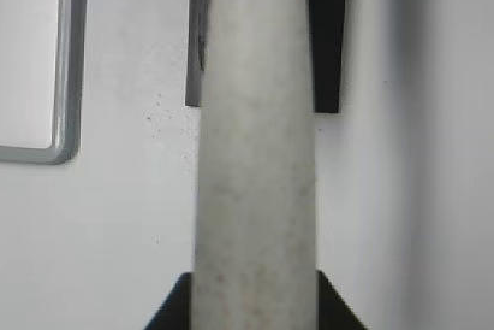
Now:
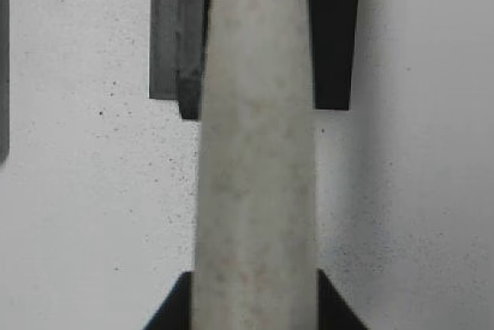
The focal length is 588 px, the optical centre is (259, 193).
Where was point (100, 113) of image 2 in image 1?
[148, 118]
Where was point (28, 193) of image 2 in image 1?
[90, 180]
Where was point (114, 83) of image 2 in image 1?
[160, 95]
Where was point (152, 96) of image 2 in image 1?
[187, 104]
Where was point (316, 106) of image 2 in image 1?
[315, 108]
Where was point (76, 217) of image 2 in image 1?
[126, 200]
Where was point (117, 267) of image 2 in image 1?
[156, 241]
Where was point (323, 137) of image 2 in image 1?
[322, 136]
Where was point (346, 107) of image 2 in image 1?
[339, 111]
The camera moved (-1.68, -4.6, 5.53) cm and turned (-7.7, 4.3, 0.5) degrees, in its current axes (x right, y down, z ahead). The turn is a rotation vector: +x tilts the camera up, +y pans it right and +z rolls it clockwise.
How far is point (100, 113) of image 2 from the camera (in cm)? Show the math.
In image 1: (148, 118)
Lens distortion: small
Without the rotation = (148, 118) rotated by (7.7, -4.3, -0.5) degrees = (97, 35)
Parallax in y = 35 - 113 = -78 px
Pixels from centre = 35 - 193 = -158 px
Depth = (focal length * move down - pixels from centre * move ahead) / parallax = (588 * (-4.6) - (-158) * 5.53) / (-78) = (-2704.8 - (-873.74)) / (-78) = -1831.06 / (-78) = 23.5 cm
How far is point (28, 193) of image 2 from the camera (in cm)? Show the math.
In image 1: (90, 180)
Lens distortion: small
Without the rotation = (90, 180) rotated by (7.7, -4.3, -0.5) degrees = (38, 101)
Parallax in y = 101 - 193 = -92 px
Pixels from centre = 101 - 193 = -92 px
Depth = (focal length * move down - pixels from centre * move ahead) / parallax = (588 * (-4.6) - (-92) * 5.53) / (-92) = (-2704.8 - (-508.76)) / (-92) = -2196.04 / (-92) = 23.9 cm
